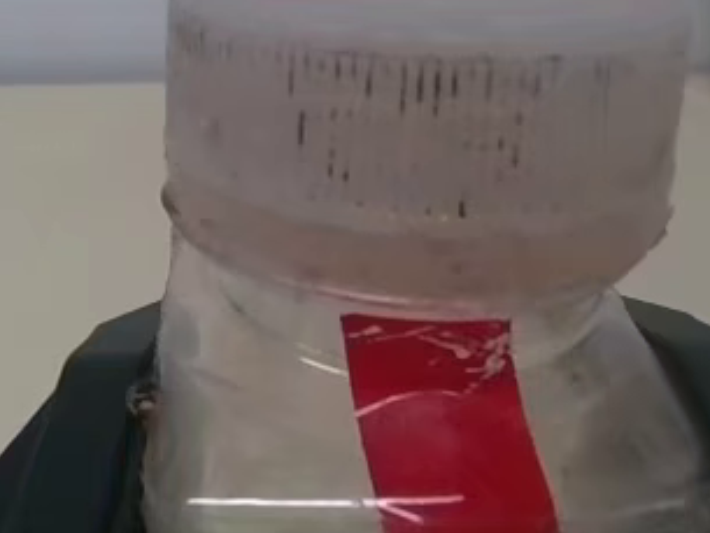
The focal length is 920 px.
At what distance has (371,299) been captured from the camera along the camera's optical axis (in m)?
0.065

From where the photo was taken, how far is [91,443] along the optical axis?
2.67 inches

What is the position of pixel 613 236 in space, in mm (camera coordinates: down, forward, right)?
(-2, 64, 18)

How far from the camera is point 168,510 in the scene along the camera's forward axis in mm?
63

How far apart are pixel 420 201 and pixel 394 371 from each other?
0.013 metres

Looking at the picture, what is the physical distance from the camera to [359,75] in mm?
57

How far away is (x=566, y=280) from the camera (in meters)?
0.065

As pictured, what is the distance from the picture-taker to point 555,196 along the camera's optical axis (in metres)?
0.061

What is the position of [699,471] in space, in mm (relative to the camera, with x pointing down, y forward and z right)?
(15, 68, 25)

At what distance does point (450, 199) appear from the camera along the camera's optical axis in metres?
0.060

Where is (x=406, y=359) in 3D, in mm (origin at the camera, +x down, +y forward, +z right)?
(7, 66, 4)

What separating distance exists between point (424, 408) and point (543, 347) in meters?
0.011

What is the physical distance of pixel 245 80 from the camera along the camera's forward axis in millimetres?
59

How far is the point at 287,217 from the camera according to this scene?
0.062 meters
